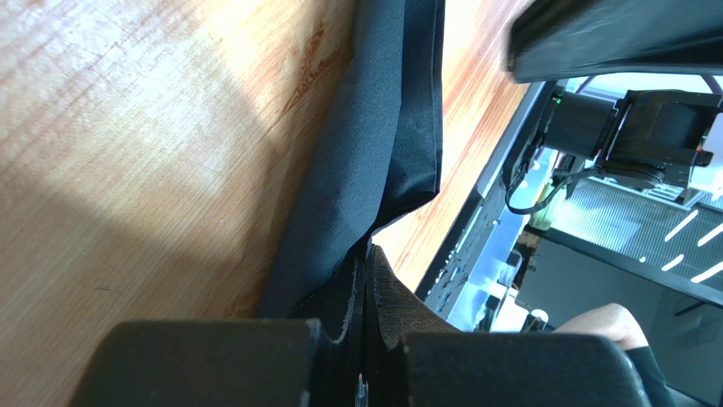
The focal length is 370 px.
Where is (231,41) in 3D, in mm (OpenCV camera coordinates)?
(-26, -32, 70)

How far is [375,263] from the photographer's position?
0.390ft

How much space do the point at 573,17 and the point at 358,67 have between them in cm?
5.0

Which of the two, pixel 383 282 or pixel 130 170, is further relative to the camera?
pixel 383 282

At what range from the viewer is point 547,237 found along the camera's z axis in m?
3.973

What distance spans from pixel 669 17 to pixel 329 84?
81 mm

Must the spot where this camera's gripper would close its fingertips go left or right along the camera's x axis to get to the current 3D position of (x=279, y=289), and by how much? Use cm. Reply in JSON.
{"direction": "left", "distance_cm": 2.3}

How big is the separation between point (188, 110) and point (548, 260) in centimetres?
435.1

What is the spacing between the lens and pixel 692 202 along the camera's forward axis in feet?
12.150

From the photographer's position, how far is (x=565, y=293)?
12.227 feet

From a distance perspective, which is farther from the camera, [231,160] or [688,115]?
[688,115]

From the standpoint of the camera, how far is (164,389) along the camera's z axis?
0.097 feet

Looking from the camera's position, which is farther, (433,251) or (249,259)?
(433,251)

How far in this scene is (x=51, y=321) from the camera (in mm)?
62

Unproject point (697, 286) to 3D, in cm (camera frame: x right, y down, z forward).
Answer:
(310.4, 74.7, 340.0)

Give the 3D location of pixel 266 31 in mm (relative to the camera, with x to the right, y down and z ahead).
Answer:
(-21, -36, 76)

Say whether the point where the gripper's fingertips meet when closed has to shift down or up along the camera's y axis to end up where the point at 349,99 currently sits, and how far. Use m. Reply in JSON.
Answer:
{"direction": "up", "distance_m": 0.046}

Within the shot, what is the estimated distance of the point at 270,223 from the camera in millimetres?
101

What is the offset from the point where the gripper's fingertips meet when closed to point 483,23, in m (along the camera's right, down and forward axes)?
(0.057, -0.107, 0.026)

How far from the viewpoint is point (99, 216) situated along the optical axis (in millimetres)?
62

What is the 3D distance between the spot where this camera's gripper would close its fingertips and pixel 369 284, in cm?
4.8

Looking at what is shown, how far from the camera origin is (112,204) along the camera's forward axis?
6.3 centimetres

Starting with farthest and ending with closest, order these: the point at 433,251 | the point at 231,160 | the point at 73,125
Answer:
the point at 433,251 > the point at 231,160 > the point at 73,125

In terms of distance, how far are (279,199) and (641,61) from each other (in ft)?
0.330

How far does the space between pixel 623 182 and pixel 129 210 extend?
0.438 m

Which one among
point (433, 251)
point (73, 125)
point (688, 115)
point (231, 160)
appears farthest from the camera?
point (688, 115)

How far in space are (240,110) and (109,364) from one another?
5.8cm
